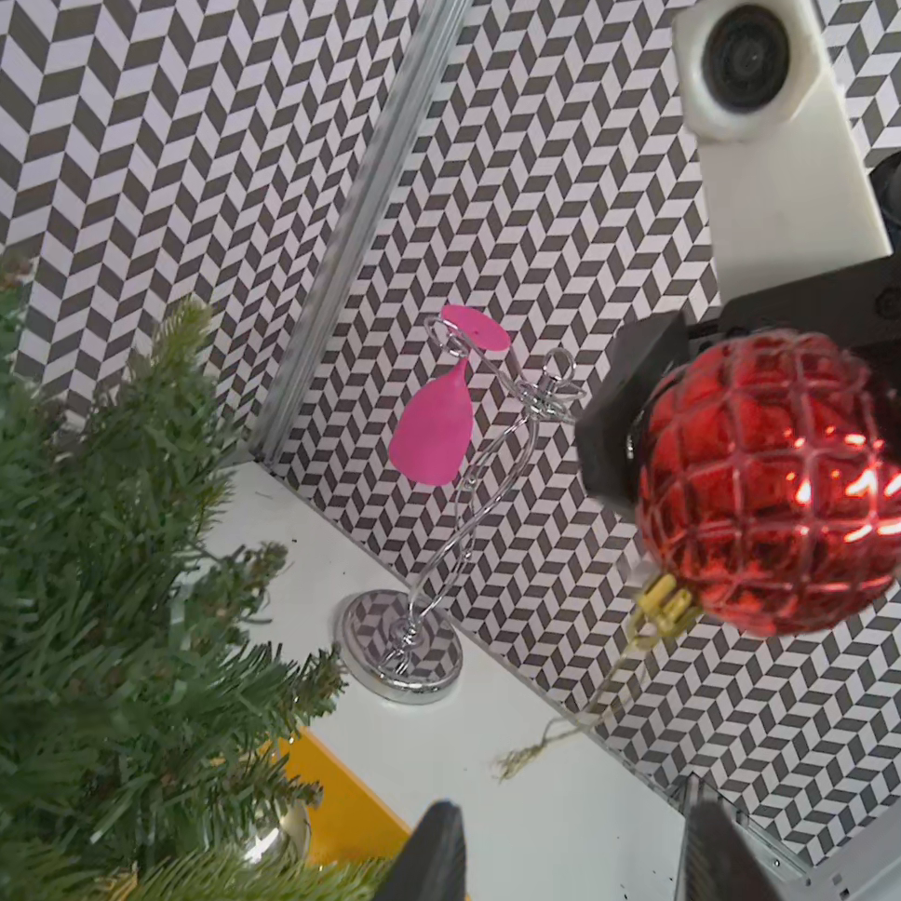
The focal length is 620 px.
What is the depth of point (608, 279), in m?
0.709
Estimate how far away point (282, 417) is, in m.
0.857
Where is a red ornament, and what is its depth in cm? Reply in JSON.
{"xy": [781, 490], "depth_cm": 10.9}
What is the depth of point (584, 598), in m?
0.781
